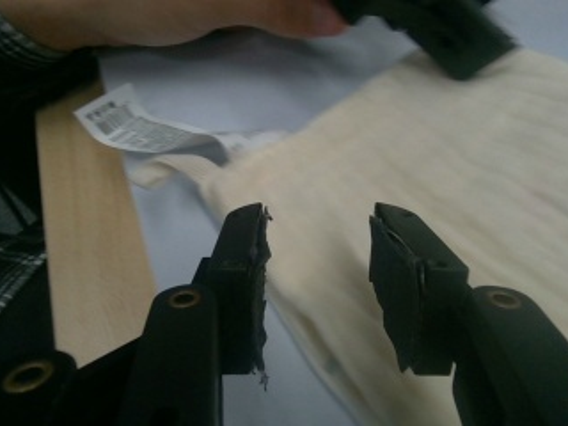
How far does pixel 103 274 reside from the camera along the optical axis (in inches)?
6.78

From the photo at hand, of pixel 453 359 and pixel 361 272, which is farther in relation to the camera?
pixel 361 272

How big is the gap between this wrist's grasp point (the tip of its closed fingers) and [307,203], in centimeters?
3.9

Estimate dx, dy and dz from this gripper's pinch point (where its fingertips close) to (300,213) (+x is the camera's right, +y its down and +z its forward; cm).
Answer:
(-0.3, -0.6, 3.6)

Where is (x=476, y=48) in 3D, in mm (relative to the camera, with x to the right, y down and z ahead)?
(75, -64, 150)

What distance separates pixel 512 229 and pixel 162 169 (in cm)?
13.9

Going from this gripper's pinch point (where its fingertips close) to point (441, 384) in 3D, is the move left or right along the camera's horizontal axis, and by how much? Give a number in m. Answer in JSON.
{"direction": "right", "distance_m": 0.030}

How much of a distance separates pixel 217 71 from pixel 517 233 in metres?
0.15

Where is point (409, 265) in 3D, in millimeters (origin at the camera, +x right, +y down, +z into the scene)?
(24, 10, 74)

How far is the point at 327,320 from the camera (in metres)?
0.13

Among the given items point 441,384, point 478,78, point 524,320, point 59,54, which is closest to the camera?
point 524,320

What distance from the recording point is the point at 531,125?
15.1 cm

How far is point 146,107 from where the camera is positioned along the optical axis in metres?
0.19

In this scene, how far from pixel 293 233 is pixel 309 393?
0.179 feet

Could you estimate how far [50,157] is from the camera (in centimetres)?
21.3

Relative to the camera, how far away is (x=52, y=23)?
191 mm

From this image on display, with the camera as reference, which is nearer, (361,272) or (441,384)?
(441,384)

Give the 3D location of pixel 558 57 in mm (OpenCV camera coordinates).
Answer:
(119, -68, 166)

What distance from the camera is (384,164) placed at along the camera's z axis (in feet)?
0.50

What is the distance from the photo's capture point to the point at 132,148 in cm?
17.8

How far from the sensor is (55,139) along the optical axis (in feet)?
0.71

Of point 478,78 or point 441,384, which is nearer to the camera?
point 441,384

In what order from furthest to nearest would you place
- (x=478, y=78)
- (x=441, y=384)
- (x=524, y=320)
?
1. (x=478, y=78)
2. (x=441, y=384)
3. (x=524, y=320)

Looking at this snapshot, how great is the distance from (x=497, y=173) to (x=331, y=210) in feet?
0.21

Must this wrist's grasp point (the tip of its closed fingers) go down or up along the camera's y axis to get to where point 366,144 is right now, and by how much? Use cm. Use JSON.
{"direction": "up", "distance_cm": 3.5}

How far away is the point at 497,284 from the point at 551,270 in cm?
1.8

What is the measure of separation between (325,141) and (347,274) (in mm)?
59
